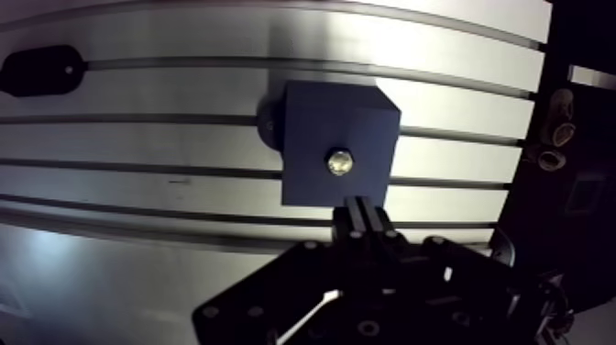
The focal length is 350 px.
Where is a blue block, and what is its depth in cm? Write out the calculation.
Position in the image: (312, 138)
Endpoints: (283, 142), (394, 146)
Size in pixels = sqrt((394 - 283)**2 + (146 - 142)**2) = 111 px
Physical size ~ 7.3 cm
Distance from the camera = focal length * physical size / size in pixels = 350 * 7.3 / 111 = 23.0 cm
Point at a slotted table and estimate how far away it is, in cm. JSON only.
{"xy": [183, 38], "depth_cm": 25.6}
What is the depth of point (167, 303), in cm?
37.7
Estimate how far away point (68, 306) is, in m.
0.391
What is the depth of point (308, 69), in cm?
27.5
